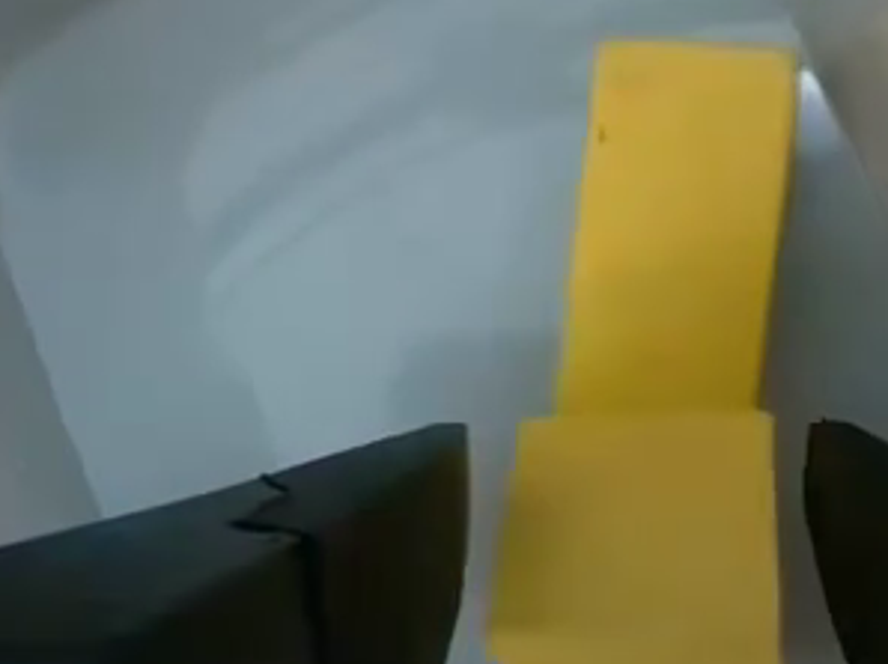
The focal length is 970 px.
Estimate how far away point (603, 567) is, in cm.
9.8
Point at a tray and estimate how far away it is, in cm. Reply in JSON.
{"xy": [123, 203], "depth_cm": 14.6}
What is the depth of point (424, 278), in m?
0.14
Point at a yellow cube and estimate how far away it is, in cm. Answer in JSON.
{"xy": [648, 567], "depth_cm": 9.7}
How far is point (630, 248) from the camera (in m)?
0.11
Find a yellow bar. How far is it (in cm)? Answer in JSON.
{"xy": [674, 227], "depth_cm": 11.2}
